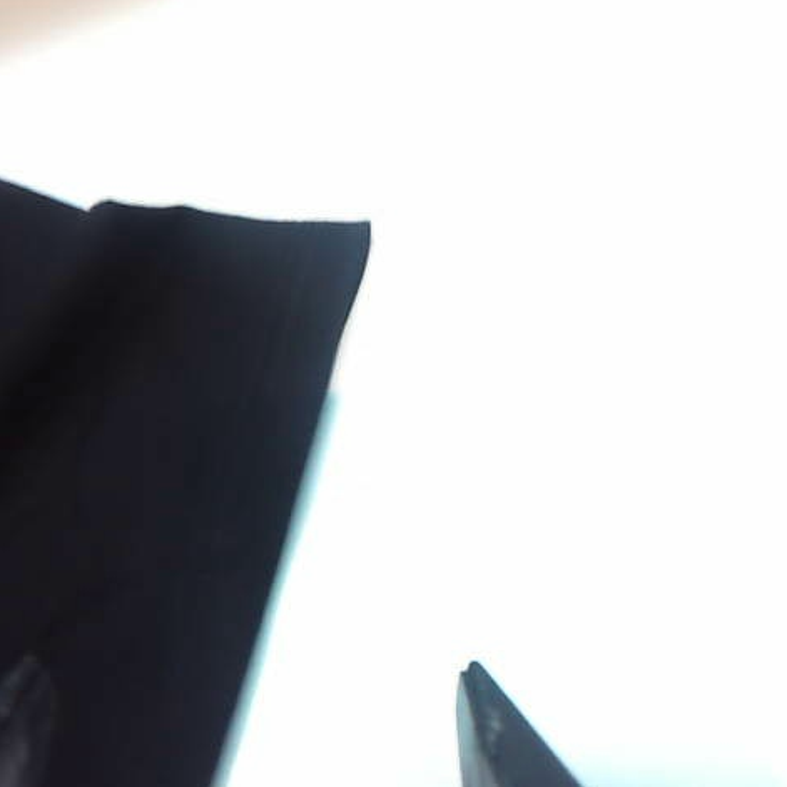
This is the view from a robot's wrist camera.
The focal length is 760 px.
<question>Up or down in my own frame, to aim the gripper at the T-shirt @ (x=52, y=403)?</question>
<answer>down</answer>
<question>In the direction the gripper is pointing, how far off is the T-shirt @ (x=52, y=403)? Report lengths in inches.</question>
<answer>3.9 in</answer>
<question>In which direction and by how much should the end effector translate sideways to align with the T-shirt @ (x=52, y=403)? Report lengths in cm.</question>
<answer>left by 6.3 cm</answer>
